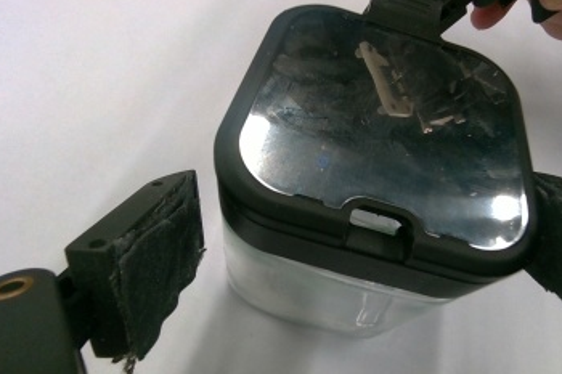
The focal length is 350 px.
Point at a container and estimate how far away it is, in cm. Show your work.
Pixel: (374, 166)
Edge pixels: (217, 135), (530, 229)
Apparent size = sqrt((530 - 217)**2 + (229 - 135)**2) = 327 px
True size ~ 7.1 cm
Distance from the camera = focal length * true size / apparent size = 350 * 7.1 / 327 = 7.6 cm
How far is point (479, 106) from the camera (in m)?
0.096
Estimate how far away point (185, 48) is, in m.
0.207
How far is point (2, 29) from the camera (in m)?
0.188
